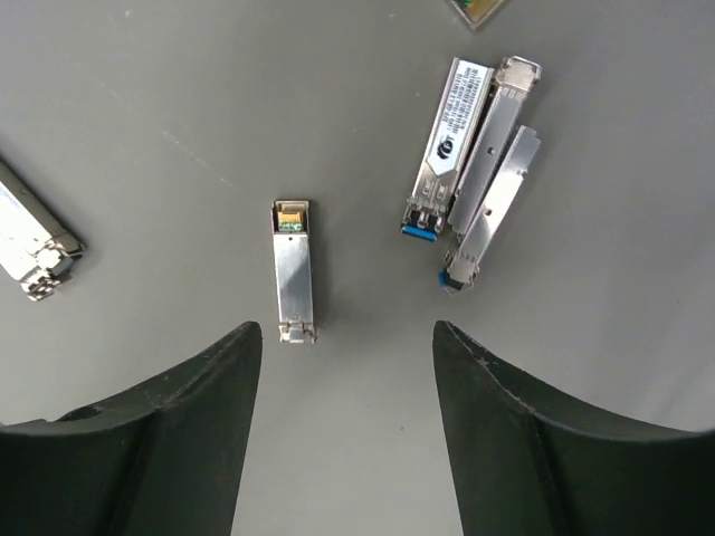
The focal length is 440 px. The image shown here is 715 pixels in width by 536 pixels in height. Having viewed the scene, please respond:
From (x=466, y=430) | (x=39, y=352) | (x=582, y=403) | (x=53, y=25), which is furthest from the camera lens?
(x=39, y=352)

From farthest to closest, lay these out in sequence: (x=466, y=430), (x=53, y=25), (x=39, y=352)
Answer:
(x=39, y=352) > (x=53, y=25) > (x=466, y=430)

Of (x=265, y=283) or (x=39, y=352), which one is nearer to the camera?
(x=265, y=283)

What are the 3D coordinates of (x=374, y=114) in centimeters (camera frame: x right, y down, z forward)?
(0.6, -5.4, 14.9)

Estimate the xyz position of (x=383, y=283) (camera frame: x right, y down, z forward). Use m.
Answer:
(0.010, 0.004, 0.173)

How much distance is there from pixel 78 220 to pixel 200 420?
0.414 feet

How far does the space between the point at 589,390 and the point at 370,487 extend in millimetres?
114

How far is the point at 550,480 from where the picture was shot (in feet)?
0.20

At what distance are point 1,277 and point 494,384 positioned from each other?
206mm

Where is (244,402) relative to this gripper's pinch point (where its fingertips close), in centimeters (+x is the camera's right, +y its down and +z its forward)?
(-2.9, 1.7, -2.4)

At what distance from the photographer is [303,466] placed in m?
0.22

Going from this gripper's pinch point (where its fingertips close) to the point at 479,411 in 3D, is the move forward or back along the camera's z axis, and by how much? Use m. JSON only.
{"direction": "back", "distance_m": 0.054}

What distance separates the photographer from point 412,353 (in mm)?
185

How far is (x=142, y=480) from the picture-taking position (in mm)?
65

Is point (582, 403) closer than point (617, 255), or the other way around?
point (582, 403)

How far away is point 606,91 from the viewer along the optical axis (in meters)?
0.14

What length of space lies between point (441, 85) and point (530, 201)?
0.05 m

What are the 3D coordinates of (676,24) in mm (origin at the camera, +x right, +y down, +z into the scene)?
(97, -76, 132)

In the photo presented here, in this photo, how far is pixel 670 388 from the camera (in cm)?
18.2

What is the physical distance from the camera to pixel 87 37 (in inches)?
5.76

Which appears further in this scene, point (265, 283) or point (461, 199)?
point (265, 283)

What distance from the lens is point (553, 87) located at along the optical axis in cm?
14.1

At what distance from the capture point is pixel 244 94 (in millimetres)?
150

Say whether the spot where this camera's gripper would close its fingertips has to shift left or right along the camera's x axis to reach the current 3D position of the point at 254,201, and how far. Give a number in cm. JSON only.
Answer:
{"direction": "left", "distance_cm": 3.5}

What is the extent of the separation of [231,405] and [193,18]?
0.12 meters

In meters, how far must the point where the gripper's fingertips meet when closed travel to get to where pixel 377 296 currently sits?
0.03

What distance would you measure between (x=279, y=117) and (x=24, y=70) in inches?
3.61
